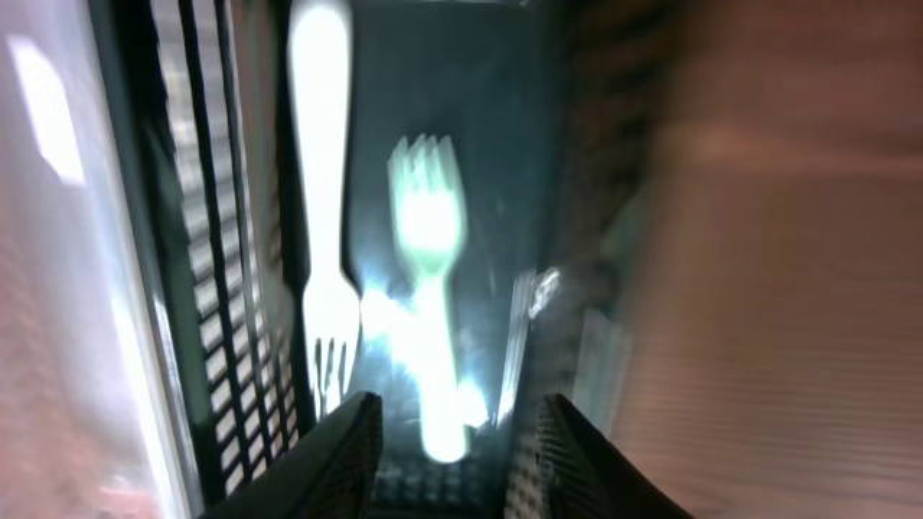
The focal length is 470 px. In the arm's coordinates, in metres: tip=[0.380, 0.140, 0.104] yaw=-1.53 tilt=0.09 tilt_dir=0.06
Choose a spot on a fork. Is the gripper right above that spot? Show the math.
Fork: at (427, 196)
Spot straight below the gripper: (459, 251)
Gap right in the image ≈ -0.013 m
Gap up in the image ≈ 0.025 m
Image right, in the arm's axes = (cos(yaw), sin(yaw)) = (cos(-1.53), sin(-1.53)) = (0.041, -0.999)
Image up, in the arm's axes = (-sin(yaw), cos(yaw)) = (0.999, 0.041)
Move = gap right × image right + gap up × image up = -0.013 × (0.041, -0.999) + 0.025 × (0.999, 0.041) = (0.024, 0.014) m
Goal = tip + move = (0.380, 0.140) + (0.024, 0.014) = (0.404, 0.154) m
Distance to move = √(0.024² + 0.014²) = 0.028 m
Lined up (within 0.02 m)? 0.028 ≥ 0.02, so no
